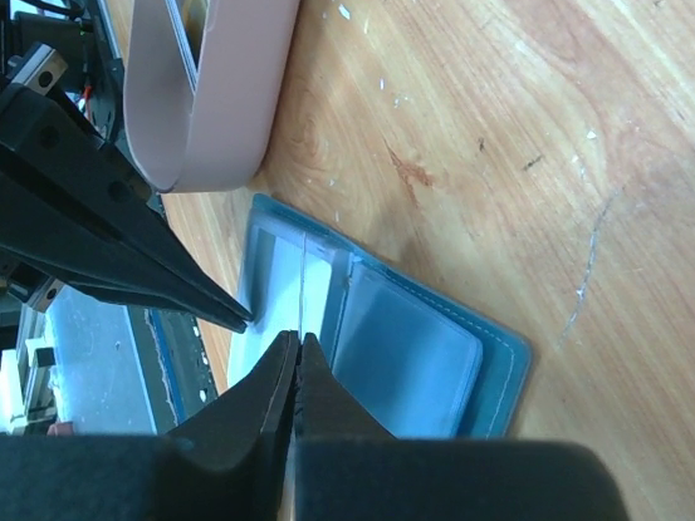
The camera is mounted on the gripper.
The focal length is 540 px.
- How far back from the lens is the surface at x=481, y=103? Roughly is fine.
- ~163 millimetres
- How far back from the lens is the surface at x=140, y=354? Roughly is fine.
- ~432 millimetres
- How far back from the lens is the surface at x=520, y=408? Roughly is fine.
- ~158 millimetres
- How far back from the lens is the surface at x=292, y=377? Roughly is fine.
- ~106 millimetres
- How far back from the lens is the surface at x=39, y=281? Roughly is fine.
- ~236 millimetres
- How far back from the lens is the surface at x=304, y=32? Roughly is fine.
- ~233 millimetres
- If I'm looking through this camera, how far away is the surface at x=37, y=239? Roughly is fine.
- ~182 millimetres
